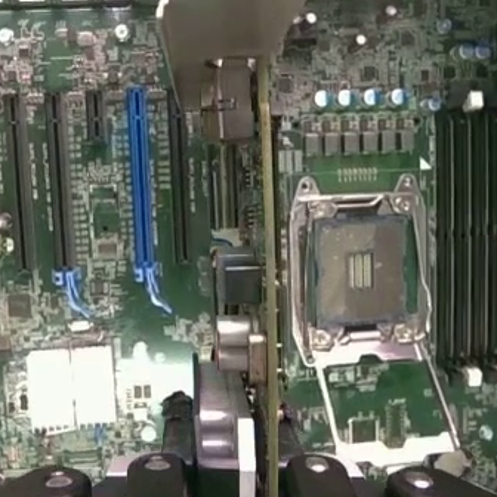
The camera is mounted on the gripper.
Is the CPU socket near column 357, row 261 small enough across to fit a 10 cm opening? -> Yes
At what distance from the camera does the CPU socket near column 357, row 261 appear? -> Approx. 31.6 cm
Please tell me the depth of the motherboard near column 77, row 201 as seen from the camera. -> Approx. 30.2 cm
